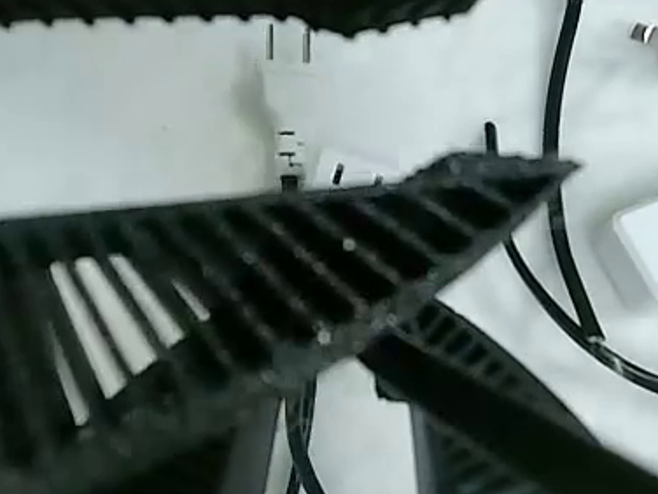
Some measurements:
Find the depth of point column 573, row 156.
26.1 cm
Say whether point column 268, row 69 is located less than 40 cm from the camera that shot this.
yes
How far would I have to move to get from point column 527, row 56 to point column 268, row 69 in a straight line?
9.4 cm
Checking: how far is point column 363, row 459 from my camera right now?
23.1 cm
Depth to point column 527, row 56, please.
27.9 cm
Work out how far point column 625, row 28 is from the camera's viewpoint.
28.0 cm
